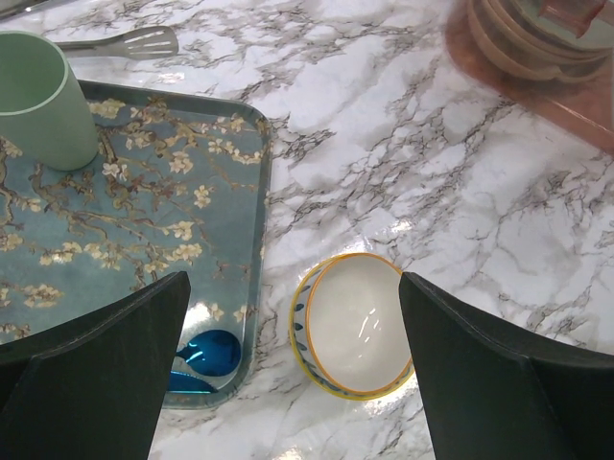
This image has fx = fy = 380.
Measured horizontally, which side edge of the photo is a longer distance from the green cup: right or left? Answer in JSON. -> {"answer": "right"}
In a 180-degree rotated copy of this photo, is the gripper to the left of the green cup? Answer in JSON. -> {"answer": "yes"}
